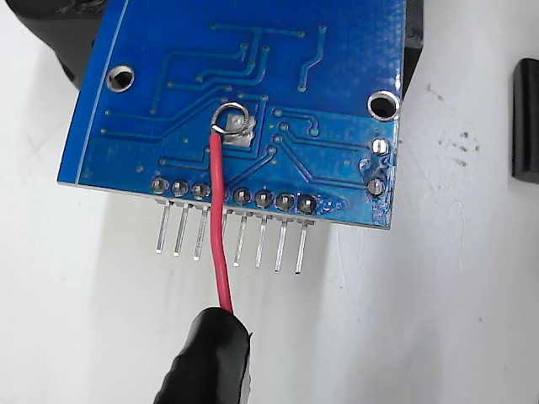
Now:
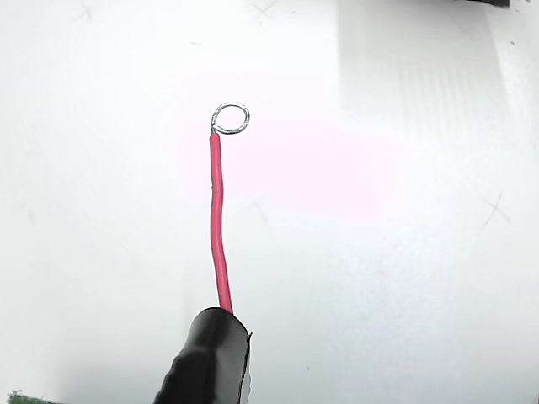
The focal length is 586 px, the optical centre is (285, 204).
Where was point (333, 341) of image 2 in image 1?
out of view
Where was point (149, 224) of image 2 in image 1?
out of view
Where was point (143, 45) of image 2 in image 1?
out of view
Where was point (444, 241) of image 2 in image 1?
out of view
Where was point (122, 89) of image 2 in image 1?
out of view
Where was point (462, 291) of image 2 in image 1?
out of view
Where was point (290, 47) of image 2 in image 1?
[52, 213]
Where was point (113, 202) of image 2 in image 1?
out of view
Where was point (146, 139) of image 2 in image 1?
out of view
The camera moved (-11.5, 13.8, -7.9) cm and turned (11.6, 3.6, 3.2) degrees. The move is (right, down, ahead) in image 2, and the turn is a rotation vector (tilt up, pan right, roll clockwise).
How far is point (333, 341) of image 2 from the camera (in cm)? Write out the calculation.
Match in image 1: out of view, so can't triangulate
Estimated depth ~ 23.0 cm
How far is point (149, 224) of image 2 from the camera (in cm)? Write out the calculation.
Match in image 1: out of view, so can't triangulate
Estimated depth ~ 25.4 cm
